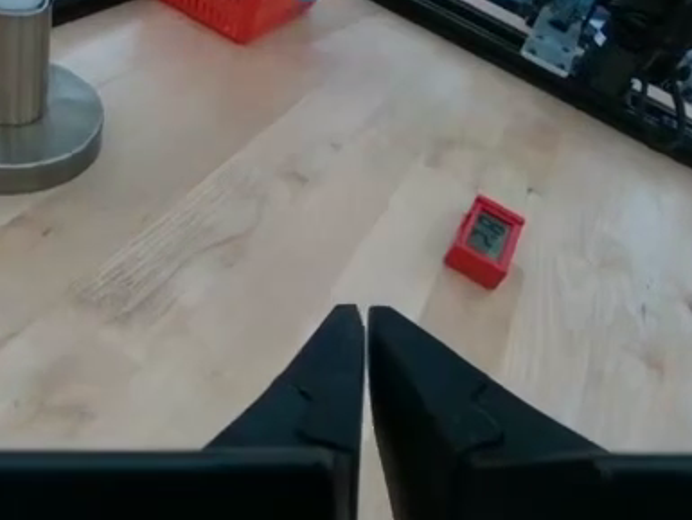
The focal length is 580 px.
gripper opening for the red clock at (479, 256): 3.5 centimeters
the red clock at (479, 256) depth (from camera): 33.2 centimeters
